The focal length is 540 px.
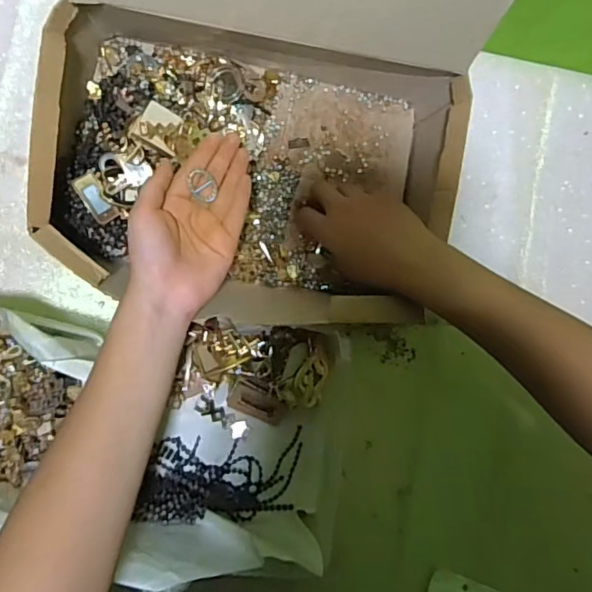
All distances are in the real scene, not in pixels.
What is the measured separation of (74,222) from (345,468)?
0.332 meters

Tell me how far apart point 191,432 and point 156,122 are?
0.918 feet

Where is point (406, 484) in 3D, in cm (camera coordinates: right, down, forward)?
(10.1, 16.9, 54.0)

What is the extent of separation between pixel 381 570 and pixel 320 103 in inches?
17.25

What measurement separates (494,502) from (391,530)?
0.099 m

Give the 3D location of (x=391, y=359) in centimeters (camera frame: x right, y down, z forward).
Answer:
(9.0, 5.6, 53.5)

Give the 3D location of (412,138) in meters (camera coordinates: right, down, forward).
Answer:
(0.113, -0.156, 0.515)

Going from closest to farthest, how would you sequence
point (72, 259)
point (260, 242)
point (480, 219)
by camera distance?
point (72, 259)
point (260, 242)
point (480, 219)

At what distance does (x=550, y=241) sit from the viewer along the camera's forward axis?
0.549m

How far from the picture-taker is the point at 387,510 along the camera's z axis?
1.776 feet

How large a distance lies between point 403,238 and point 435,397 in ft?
0.665

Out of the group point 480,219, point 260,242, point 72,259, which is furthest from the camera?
point 480,219

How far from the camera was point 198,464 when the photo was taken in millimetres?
512

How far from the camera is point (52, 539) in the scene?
320 millimetres

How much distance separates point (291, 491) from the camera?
0.521 metres

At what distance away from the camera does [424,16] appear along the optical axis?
1.213 ft

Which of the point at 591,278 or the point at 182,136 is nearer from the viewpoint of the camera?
the point at 182,136

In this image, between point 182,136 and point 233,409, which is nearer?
point 182,136

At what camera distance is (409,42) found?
1.284 feet

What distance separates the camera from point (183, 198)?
0.408m

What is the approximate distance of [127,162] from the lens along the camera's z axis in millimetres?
436

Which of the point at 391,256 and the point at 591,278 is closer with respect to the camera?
the point at 391,256

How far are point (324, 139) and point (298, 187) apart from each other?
56 mm
